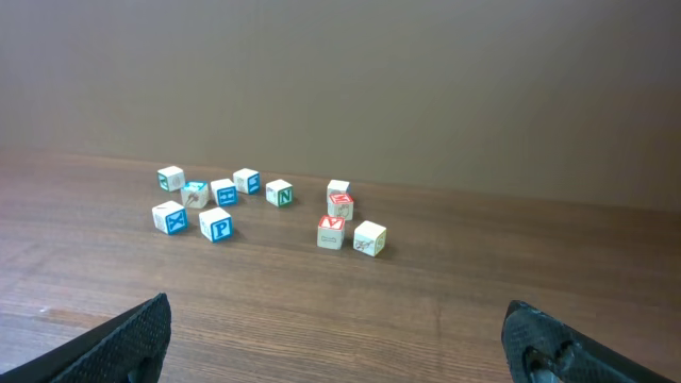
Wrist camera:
From the jaws, how far left or right is the red-faced cube at <342, 203>? Report lengths in mm.

Should be 4 mm right.

Forward gap along the gripper's pointing direction between gripper tips and the red-faced cube at <342, 203>? Report lengths in mm.

367 mm more.

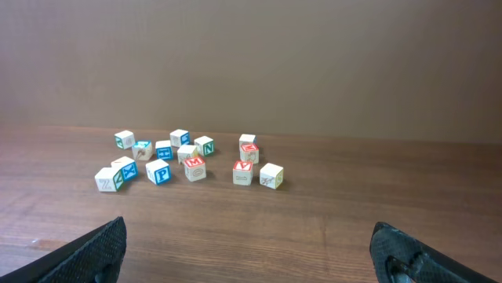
From the jaws, how far left or right is the red-faced cube at <194, 163>? Report lengths in mm.

Should be 98 mm left.

Forward gap along the gripper's pointing direction between gripper tips and the pale cube at <243, 167>? Report lengths in mm.

306 mm more.

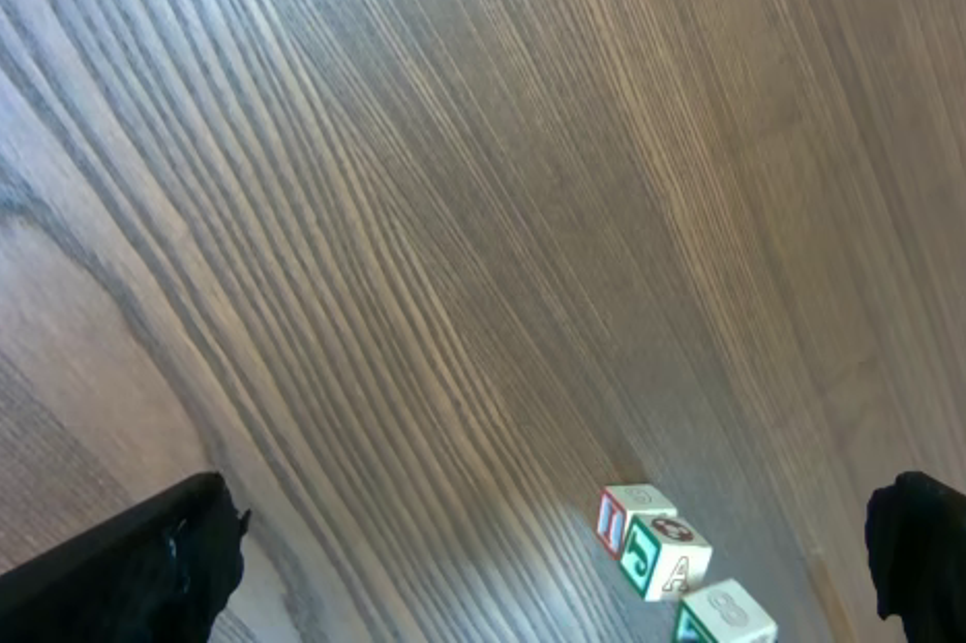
From the jaws, how far left or right is the pale wooden letter cube at <667, 550>? Report lengths in mm.

Should be 48 mm right.

Forward gap along the gripper's pointing direction between gripper tips and the pale wooden letter cube at <667, 550>? Report lengths in mm.

152 mm more.

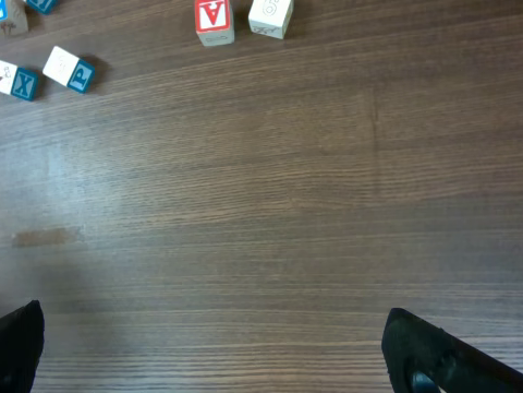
From the jaws, how far left or right is the pale cube at <4, 20>? Report lengths in mm.

Should be 213 mm left.

Forward gap along the gripper's pointing direction between gripper tips and the pale cube at <4, 20>? Report lengths in mm.

321 mm more.

